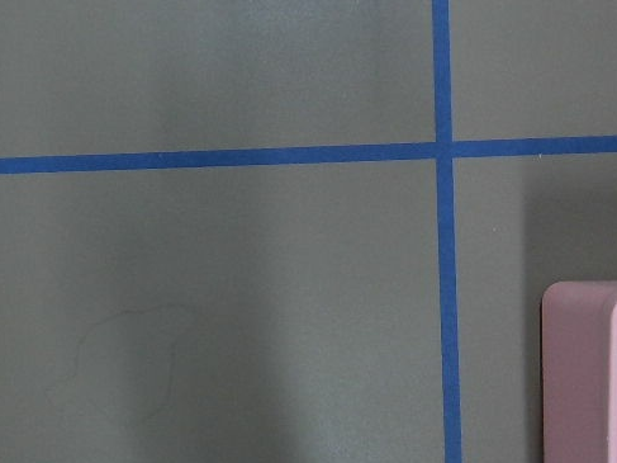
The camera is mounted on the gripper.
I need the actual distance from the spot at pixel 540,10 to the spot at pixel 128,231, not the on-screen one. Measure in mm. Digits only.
283
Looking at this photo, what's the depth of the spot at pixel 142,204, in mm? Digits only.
358
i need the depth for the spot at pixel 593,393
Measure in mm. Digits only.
279
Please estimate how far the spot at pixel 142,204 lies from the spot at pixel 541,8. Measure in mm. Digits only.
269
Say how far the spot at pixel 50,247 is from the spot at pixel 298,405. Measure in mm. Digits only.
181
